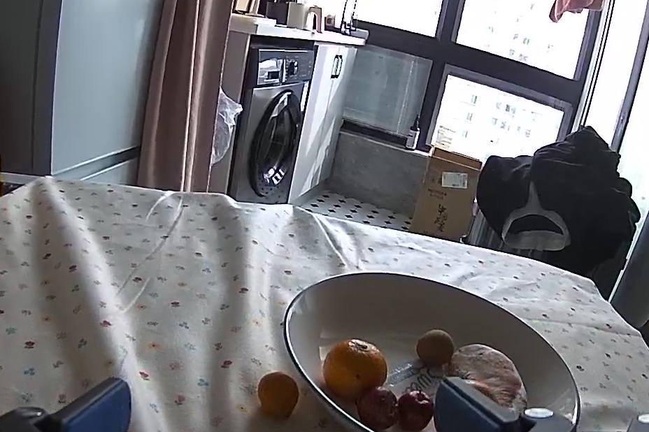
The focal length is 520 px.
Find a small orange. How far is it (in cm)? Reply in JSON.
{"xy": [354, 366], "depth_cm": 30.8}
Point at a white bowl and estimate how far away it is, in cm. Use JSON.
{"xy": [386, 310], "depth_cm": 40.1}
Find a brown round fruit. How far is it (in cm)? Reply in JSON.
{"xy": [436, 347], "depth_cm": 36.6}
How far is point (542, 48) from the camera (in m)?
2.44
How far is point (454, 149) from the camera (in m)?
2.87
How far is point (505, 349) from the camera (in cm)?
37.5
